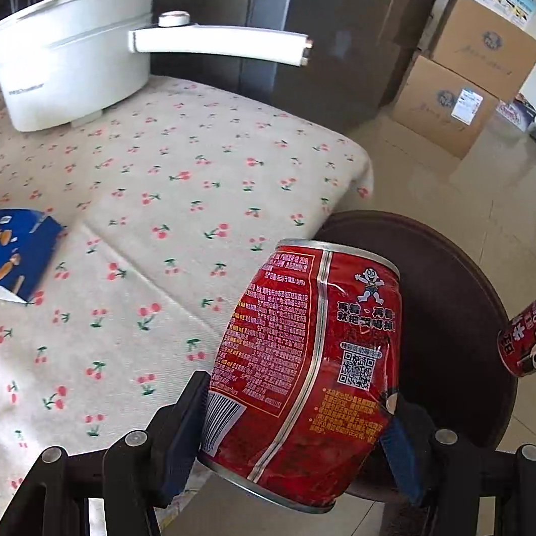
Planning a pinch grasp: is the red can at (303, 384) narrower than the 10cm finger gap? (yes/no)

Yes

Along the viewing direction, how far away is the red can at (303, 384)? Use centimetres.

Depth: 8.9cm.

